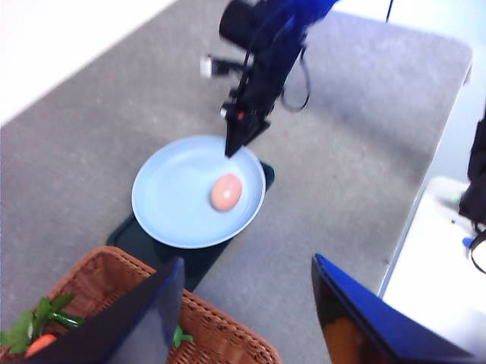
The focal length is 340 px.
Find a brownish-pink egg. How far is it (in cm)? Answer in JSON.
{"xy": [226, 192], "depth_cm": 55.0}
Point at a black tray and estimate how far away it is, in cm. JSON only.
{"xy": [125, 231], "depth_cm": 55.5}
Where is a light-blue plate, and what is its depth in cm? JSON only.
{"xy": [171, 197], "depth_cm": 58.7}
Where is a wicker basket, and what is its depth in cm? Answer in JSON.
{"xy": [221, 334], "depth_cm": 41.0}
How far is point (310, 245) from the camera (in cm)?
52.6
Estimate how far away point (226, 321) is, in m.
0.40
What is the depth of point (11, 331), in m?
0.40
